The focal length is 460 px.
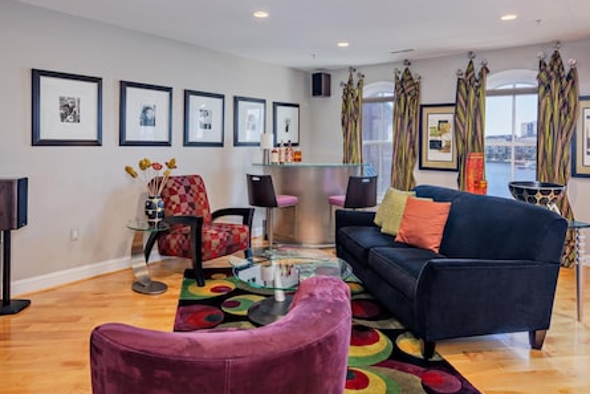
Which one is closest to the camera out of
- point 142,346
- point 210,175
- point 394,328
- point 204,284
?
point 142,346

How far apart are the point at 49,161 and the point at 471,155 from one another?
4.06 m

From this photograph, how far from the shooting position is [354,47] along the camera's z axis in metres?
5.41

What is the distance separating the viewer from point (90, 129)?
4476 millimetres

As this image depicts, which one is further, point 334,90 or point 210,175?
point 334,90

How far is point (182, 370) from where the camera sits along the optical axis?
111cm

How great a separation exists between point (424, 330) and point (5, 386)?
7.74 feet

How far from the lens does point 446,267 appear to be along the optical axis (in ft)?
8.96

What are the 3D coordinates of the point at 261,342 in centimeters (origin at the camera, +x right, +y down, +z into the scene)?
(-8, 36, 116)

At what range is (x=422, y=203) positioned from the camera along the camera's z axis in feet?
12.9

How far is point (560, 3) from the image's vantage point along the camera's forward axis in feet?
12.2

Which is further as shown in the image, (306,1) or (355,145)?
(355,145)

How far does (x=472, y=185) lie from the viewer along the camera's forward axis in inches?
185

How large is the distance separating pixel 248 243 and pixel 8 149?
2260mm

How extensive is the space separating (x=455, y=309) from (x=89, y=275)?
11.3 feet

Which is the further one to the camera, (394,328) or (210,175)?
(210,175)

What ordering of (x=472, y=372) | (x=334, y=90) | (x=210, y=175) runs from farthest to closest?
(x=334, y=90) > (x=210, y=175) > (x=472, y=372)

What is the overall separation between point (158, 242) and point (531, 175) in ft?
14.1

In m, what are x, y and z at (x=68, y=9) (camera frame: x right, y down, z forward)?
(-1.99, -1.64, 4.05)

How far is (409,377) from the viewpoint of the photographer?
264 centimetres

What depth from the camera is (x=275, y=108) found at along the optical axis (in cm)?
662

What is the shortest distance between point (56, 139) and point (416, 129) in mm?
4252

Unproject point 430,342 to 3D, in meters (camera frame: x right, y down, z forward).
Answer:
(0.82, 0.88, 2.83)
